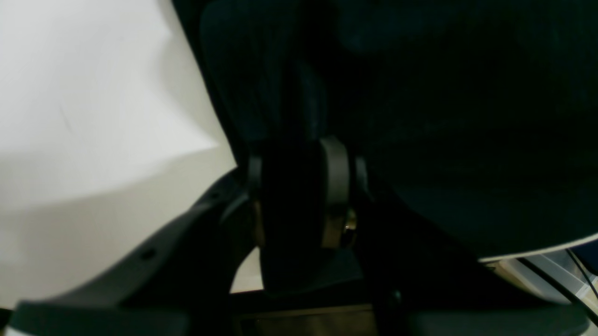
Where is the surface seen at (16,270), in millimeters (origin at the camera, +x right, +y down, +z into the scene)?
(-187, 65, 160)

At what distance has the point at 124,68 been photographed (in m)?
0.113

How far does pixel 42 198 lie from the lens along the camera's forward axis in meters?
0.139

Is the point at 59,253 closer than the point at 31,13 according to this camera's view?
No

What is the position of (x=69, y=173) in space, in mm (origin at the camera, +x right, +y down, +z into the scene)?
(-124, 2, 133)

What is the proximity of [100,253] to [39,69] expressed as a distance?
0.101m

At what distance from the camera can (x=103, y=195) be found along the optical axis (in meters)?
0.134

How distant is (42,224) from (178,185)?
0.306 ft

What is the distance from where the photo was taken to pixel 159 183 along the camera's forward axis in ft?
0.423

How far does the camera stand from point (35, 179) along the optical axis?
0.448ft

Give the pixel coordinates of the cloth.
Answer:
[443,117]

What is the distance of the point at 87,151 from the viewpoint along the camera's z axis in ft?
0.419

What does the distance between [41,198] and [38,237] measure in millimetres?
29

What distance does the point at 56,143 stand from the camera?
128 millimetres

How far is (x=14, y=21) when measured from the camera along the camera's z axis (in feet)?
0.361
